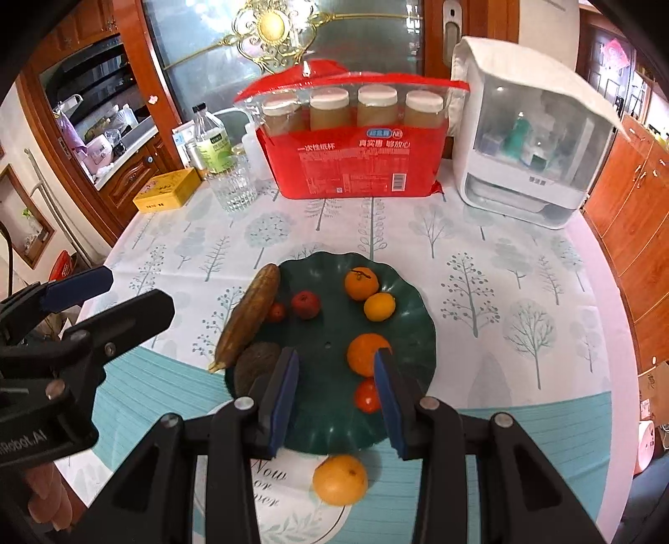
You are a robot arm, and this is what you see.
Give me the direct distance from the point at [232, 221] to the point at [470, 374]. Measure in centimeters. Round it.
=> 45
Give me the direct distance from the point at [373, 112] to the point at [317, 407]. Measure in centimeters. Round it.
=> 37
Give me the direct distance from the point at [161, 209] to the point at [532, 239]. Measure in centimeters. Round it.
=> 80
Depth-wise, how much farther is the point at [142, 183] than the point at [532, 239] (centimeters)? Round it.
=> 78
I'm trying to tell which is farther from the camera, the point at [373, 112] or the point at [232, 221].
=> point at [232, 221]
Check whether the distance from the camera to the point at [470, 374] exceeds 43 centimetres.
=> no
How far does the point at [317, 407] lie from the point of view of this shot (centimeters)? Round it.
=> 25
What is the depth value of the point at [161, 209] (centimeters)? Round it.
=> 50
